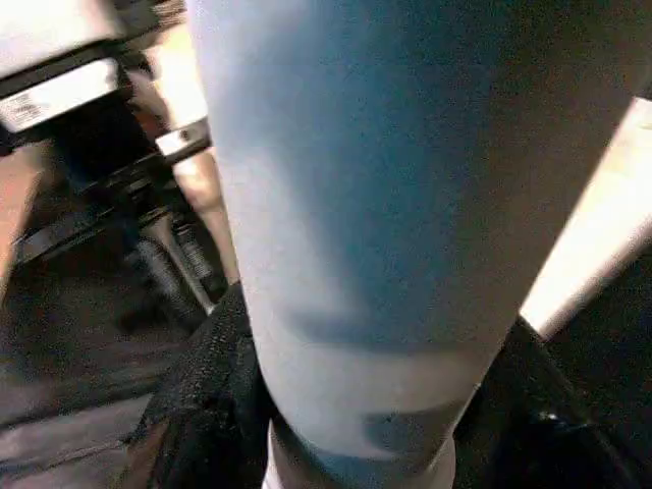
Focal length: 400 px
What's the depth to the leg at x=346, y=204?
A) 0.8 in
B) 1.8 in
B
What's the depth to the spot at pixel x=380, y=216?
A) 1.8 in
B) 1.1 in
A
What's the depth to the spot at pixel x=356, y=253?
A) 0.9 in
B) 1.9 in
B
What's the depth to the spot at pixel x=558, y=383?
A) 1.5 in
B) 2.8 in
B
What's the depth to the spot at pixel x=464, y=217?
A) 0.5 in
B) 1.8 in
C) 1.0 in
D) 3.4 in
B
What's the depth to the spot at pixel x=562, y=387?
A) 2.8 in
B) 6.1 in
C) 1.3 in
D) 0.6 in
A
